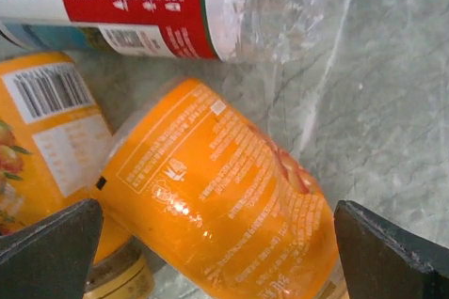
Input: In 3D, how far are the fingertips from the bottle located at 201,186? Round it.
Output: about 0.02 m
